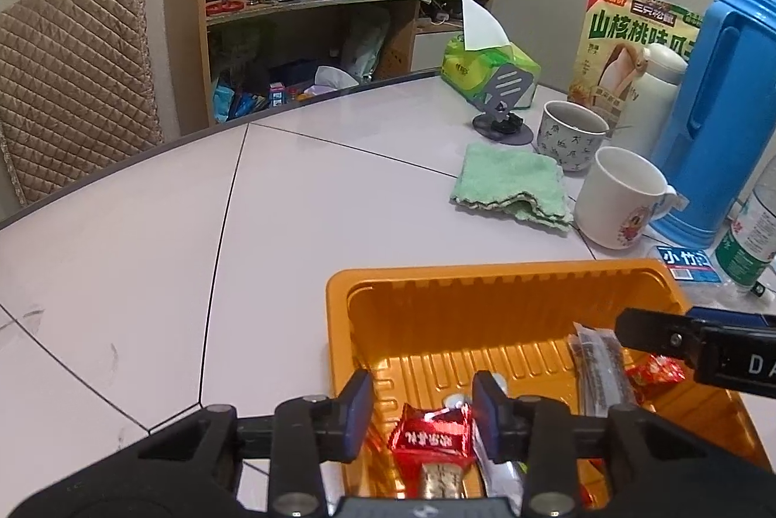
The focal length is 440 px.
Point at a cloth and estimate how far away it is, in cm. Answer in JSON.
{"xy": [516, 181], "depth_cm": 44.5}
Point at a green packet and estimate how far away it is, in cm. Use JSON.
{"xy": [466, 70], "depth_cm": 61.2}
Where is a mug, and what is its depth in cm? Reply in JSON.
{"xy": [626, 192], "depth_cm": 37.3}
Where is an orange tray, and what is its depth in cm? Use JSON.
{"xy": [421, 326], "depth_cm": 29.8}
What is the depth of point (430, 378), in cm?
30.3
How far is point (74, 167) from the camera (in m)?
0.776
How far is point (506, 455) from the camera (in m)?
0.100
